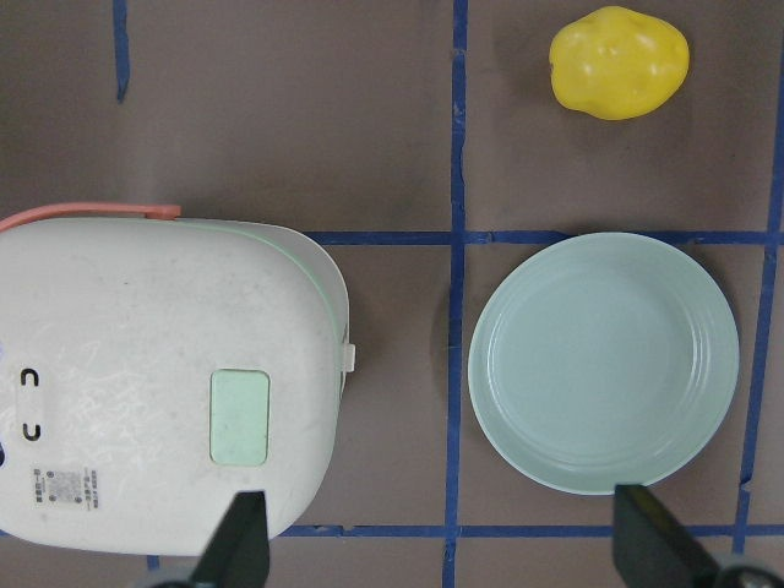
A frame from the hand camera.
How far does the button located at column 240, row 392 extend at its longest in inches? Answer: 1.8 in end to end.
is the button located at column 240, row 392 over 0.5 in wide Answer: yes
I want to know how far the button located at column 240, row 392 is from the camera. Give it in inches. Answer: Its depth is about 10.0 in.
